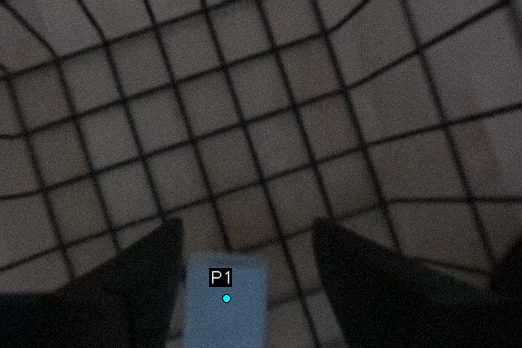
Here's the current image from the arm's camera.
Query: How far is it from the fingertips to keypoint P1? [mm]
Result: 30 mm
